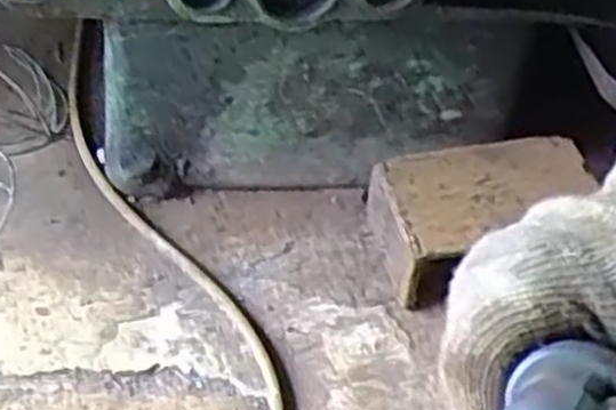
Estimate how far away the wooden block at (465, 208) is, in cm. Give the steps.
Edges: (385, 268), (574, 143)
Actual span ~ 33.6 cm
Span in pixels = sqrt((574 - 385)**2 + (268 - 143)**2) = 227 px
Focal length ~ 920 px
Depth = focal length * actual span / span in pixels = 920 * 33.6 / 227 = 136.2 cm
